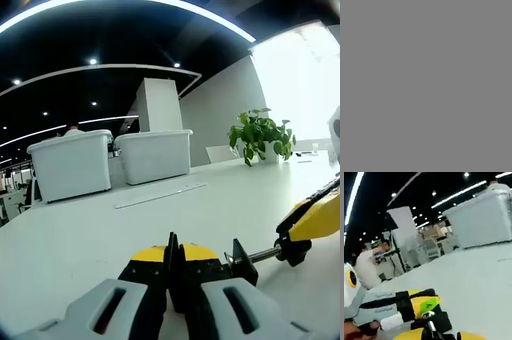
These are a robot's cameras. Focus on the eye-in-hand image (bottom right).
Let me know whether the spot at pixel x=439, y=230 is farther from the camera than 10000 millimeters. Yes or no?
no
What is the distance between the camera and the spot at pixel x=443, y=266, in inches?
22.6 inches
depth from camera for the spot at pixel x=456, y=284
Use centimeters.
32.4 centimeters
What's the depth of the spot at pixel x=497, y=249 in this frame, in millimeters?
554 millimeters
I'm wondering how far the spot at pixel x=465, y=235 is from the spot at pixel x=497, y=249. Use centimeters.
29.5 centimeters
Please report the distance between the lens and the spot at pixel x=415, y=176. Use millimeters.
3298 millimeters
